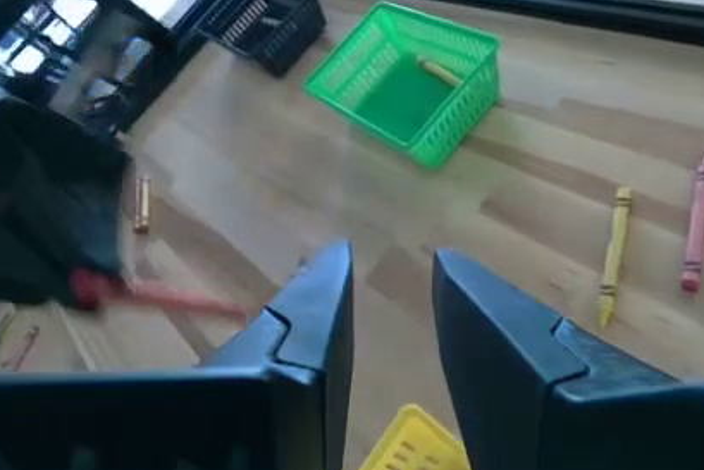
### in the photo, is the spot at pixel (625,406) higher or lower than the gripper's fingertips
lower

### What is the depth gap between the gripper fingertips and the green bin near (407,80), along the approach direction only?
42.6 centimetres

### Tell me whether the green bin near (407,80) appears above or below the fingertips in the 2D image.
above

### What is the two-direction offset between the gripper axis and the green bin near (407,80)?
right 3.9 centimetres / down 4.7 centimetres

